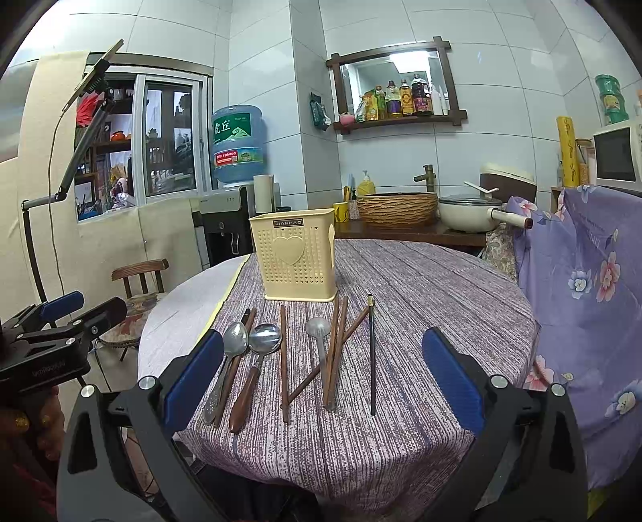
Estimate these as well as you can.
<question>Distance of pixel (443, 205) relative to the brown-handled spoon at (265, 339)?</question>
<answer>Approx. 0.834 metres</answer>
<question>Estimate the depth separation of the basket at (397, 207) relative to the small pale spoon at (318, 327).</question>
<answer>Approx. 0.604 metres</answer>
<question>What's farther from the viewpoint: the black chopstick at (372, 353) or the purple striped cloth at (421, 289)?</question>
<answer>The purple striped cloth</answer>
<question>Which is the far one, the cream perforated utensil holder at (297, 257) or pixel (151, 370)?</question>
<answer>The cream perforated utensil holder at (297, 257)</answer>
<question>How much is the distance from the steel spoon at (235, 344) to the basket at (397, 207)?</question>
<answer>Approx. 0.826 metres</answer>
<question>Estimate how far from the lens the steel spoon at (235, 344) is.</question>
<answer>Approx. 0.283 metres</answer>
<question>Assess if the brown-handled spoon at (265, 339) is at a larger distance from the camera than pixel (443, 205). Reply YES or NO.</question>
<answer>NO</answer>
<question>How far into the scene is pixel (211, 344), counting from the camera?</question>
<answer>Approx. 0.094 metres</answer>
